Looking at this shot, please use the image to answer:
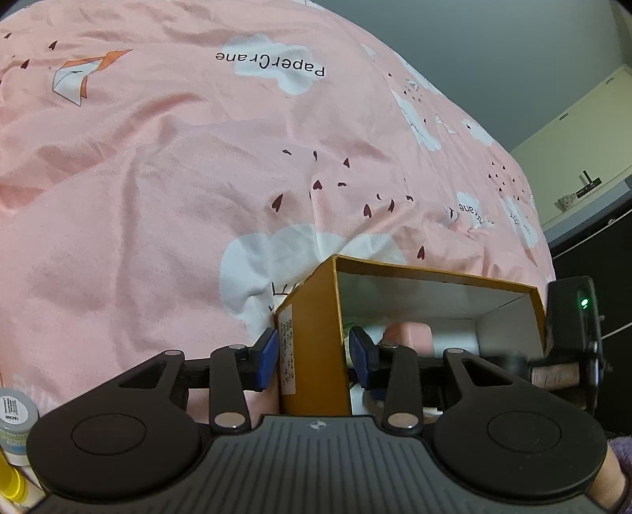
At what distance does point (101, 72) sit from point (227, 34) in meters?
0.225

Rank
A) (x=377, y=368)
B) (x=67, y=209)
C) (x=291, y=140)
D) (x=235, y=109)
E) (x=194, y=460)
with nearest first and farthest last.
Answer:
(x=194, y=460) < (x=377, y=368) < (x=67, y=209) < (x=235, y=109) < (x=291, y=140)

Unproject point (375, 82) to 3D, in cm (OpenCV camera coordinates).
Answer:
(10.3, -32.3, 44.5)

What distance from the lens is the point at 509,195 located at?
831 millimetres

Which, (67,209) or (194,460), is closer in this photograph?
(194,460)

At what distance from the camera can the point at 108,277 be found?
161mm

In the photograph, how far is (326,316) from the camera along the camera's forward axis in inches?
6.33

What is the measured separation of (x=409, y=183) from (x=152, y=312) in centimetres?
39.2

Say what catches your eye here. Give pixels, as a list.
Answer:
- grey-capped jar (17,426)

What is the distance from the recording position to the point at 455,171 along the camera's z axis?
63.6 centimetres

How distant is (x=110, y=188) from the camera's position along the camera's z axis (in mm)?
177

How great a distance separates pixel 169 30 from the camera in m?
0.295

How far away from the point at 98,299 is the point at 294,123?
32.5cm

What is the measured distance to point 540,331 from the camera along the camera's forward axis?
27.7 centimetres

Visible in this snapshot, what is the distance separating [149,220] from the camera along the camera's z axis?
182 mm

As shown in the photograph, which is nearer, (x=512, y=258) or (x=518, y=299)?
(x=518, y=299)

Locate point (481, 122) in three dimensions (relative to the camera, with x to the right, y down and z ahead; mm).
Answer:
(1327, -1142, 1918)

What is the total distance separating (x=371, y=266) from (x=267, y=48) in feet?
1.305
